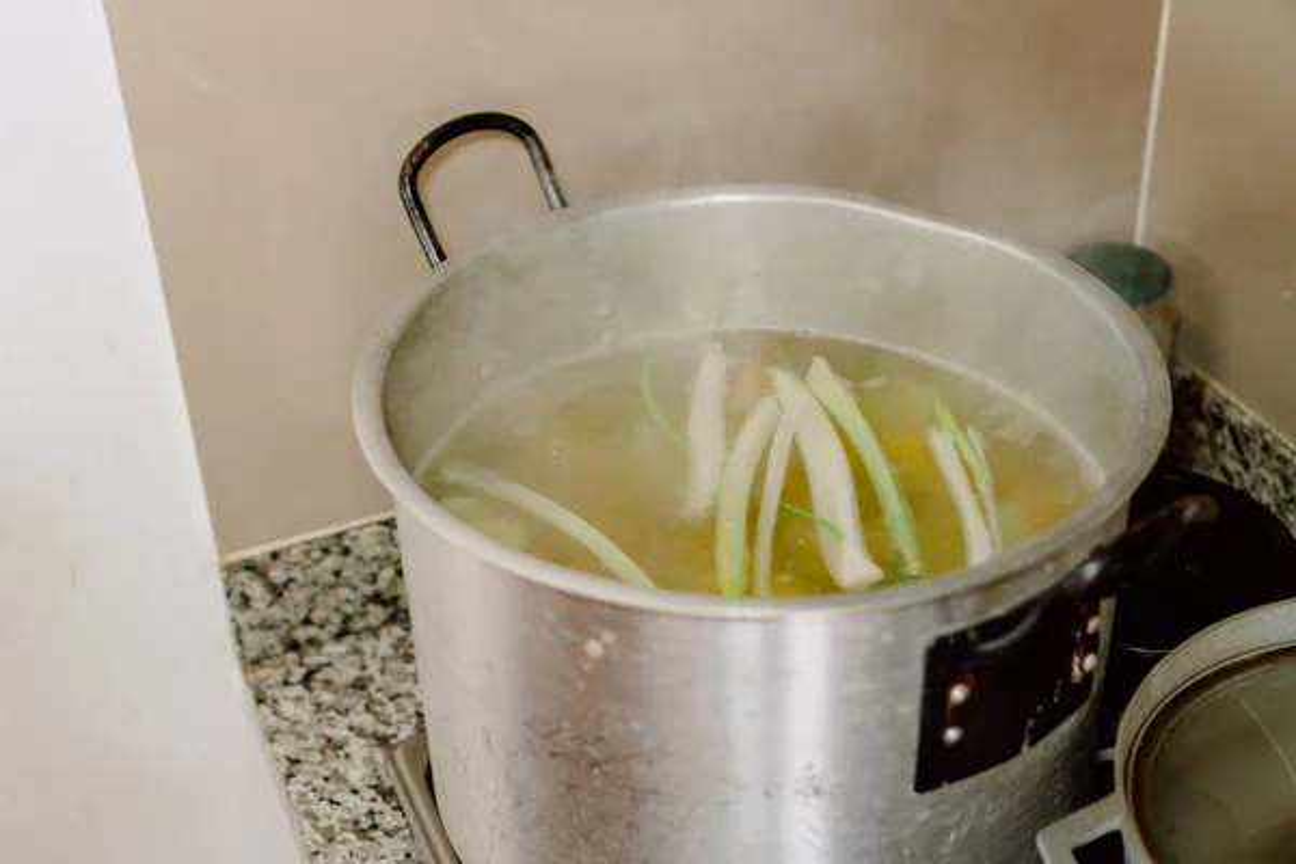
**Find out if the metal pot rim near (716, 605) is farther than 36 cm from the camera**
yes

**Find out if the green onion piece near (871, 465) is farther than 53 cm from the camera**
yes

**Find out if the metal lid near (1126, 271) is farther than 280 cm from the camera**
no

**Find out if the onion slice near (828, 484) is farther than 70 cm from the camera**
yes

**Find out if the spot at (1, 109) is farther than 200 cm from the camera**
no

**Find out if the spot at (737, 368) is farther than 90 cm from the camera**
yes

